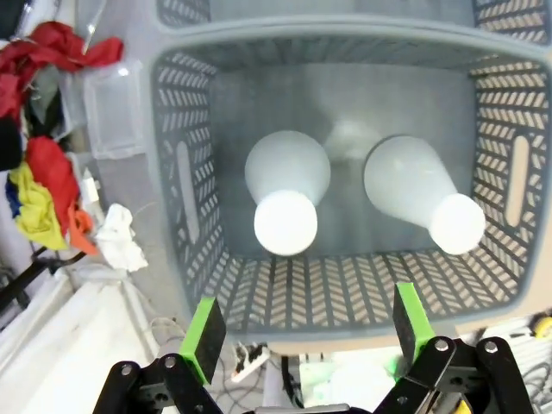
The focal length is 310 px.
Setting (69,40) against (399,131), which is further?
(69,40)

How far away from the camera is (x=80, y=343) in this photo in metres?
1.028

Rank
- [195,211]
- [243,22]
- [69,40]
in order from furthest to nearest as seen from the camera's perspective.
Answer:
1. [69,40]
2. [195,211]
3. [243,22]

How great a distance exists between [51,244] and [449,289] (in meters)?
1.407

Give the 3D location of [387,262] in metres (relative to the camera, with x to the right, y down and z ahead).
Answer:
(0.117, 0.054, 0.320)

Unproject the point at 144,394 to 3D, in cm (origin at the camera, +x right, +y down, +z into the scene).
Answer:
(-4.8, 6.5, 9.1)

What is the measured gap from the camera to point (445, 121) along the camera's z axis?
0.947 feet

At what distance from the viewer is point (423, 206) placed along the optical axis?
20.8 cm

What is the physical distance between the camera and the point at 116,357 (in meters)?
1.247

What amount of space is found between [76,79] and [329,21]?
1.377 metres

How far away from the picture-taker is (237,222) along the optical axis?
0.335 metres

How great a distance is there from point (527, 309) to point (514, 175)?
301 mm

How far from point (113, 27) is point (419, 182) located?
1.357 metres

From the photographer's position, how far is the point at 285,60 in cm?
25.6

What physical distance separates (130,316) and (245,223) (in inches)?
57.37

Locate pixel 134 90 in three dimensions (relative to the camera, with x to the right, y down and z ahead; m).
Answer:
(-0.578, -0.487, 1.105)

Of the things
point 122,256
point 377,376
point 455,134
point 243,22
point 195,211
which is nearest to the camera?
point 243,22

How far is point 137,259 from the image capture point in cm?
137.4

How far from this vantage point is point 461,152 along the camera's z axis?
11.76 inches

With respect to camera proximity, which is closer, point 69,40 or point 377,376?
point 377,376

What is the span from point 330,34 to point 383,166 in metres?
0.143

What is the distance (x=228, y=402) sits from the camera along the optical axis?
1.674 metres

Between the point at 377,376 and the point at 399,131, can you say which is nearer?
the point at 399,131
